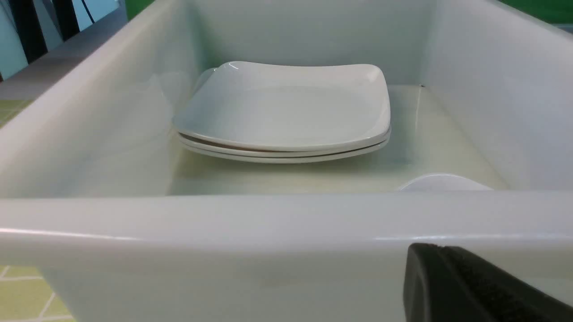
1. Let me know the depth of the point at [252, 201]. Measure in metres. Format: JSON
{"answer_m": 0.152}
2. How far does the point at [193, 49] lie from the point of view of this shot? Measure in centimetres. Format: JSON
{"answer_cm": 54.8}
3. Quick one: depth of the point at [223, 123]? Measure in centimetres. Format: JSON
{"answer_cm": 47.0}
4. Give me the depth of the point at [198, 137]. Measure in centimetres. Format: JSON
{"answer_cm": 40.1}
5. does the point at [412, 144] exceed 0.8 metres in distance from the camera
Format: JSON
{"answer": false}
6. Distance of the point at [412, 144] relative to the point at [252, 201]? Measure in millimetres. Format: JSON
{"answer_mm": 359}
